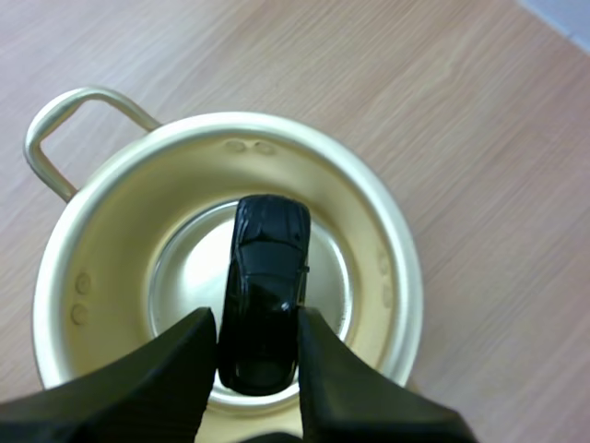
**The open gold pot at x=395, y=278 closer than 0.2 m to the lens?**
yes

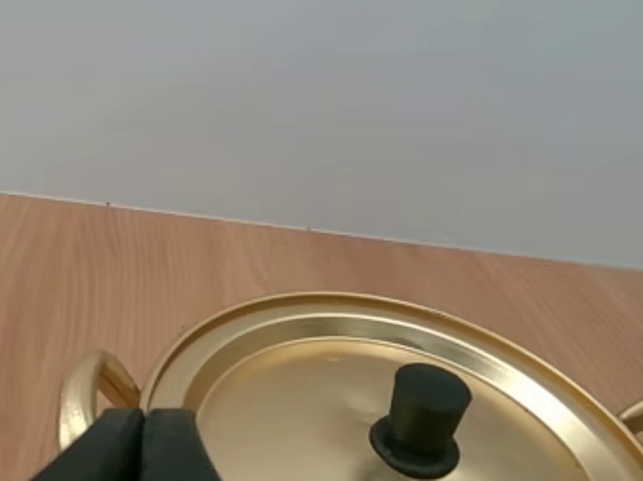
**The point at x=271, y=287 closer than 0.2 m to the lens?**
no

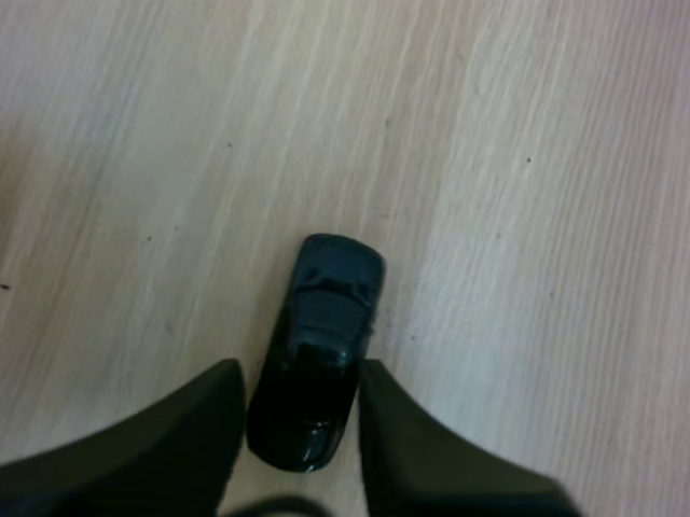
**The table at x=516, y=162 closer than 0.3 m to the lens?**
yes

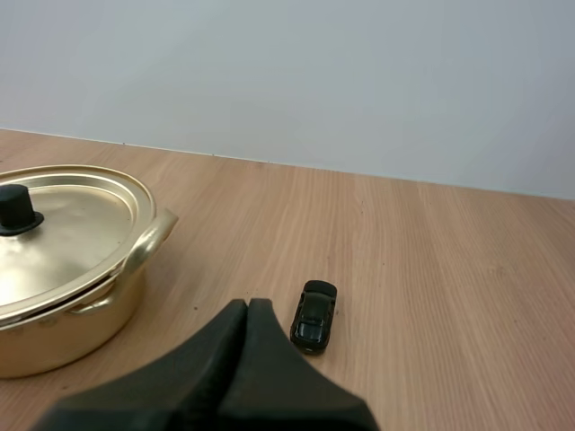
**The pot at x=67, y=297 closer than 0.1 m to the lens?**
no

